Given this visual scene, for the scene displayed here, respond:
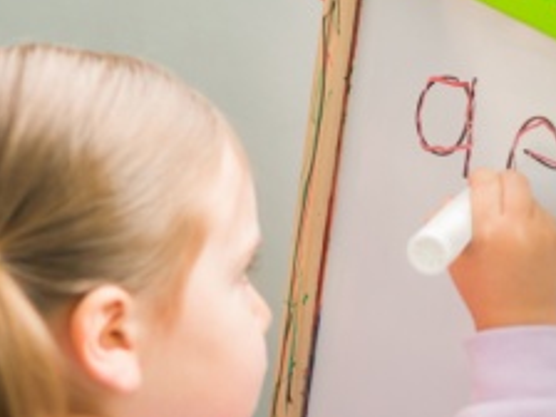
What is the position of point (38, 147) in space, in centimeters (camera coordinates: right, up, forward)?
(-10, 2, 88)

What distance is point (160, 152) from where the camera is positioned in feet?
2.96

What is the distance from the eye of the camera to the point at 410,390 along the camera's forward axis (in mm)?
1121

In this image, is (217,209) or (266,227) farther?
(266,227)

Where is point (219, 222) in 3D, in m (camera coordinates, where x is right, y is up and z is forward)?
(-0.02, -0.01, 0.93)

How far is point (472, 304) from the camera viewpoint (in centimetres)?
102

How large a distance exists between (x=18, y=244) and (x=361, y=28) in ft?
0.93

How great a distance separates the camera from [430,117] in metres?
1.07

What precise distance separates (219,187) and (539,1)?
0.54 feet

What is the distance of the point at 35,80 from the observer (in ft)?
2.93

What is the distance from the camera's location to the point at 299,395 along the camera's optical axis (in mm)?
1192

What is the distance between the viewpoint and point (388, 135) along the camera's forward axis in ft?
3.61

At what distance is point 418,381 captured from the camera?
3.66 feet

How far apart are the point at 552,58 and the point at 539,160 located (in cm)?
5

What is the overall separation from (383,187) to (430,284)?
2.2 inches

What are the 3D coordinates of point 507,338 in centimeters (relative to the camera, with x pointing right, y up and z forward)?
(10, -6, 99)

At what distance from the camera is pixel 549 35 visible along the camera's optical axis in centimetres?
97

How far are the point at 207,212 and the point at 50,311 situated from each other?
8 centimetres

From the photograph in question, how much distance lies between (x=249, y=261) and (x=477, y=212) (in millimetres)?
113
